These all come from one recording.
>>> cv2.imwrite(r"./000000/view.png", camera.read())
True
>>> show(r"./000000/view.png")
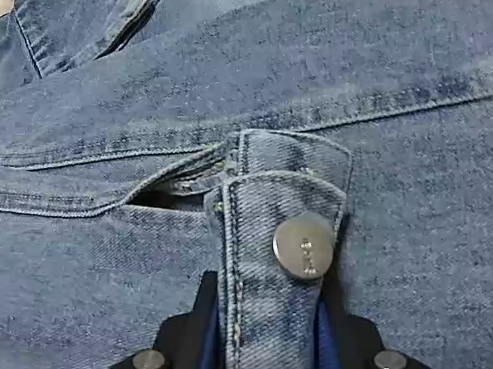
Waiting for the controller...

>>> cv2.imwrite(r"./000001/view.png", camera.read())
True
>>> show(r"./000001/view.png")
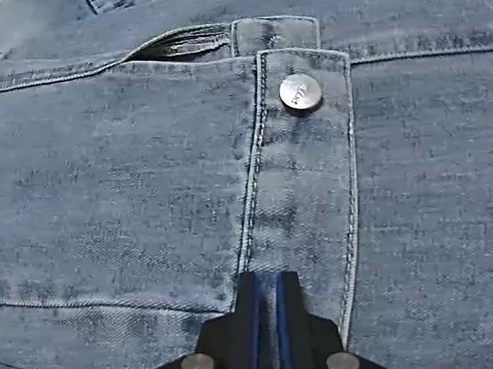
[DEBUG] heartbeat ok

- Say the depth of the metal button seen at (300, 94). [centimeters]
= 16
